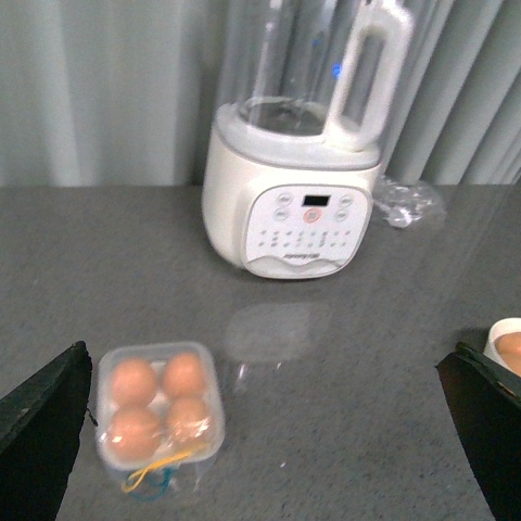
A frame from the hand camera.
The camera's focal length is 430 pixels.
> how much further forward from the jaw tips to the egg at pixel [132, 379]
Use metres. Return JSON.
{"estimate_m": 0.187}
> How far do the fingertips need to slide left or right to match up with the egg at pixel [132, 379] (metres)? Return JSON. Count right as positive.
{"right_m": -0.085}
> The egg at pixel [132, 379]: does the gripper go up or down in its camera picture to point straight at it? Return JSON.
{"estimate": "down"}
